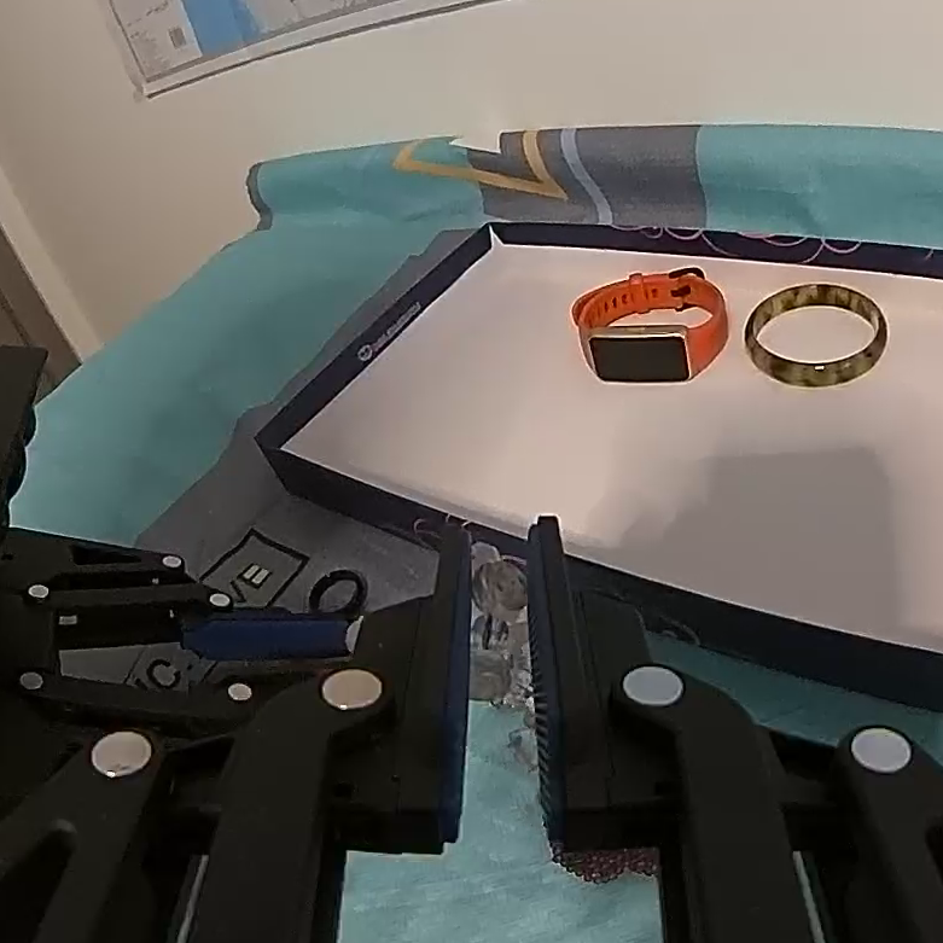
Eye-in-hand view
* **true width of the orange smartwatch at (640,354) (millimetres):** 63
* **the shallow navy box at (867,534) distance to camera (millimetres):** 214
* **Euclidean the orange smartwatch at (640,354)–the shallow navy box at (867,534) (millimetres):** 120
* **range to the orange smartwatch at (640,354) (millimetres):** 299
